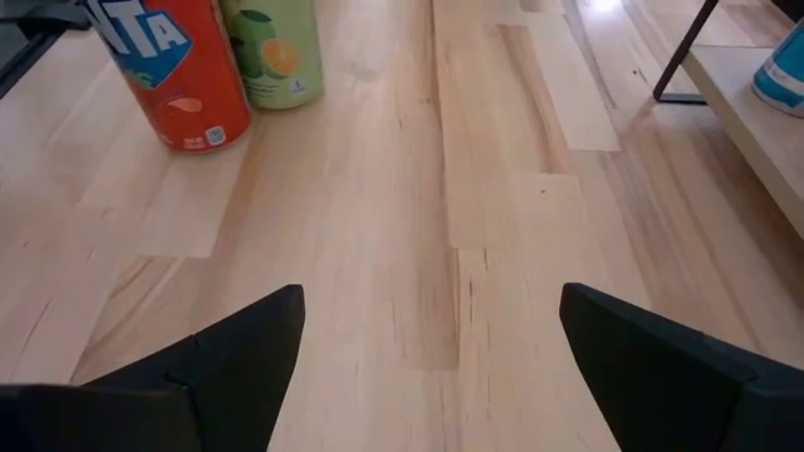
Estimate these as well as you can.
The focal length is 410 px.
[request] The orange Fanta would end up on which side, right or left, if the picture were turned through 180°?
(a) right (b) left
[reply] (a)
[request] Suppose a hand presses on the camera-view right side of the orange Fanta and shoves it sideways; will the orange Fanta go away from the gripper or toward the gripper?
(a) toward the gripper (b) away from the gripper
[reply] (b)
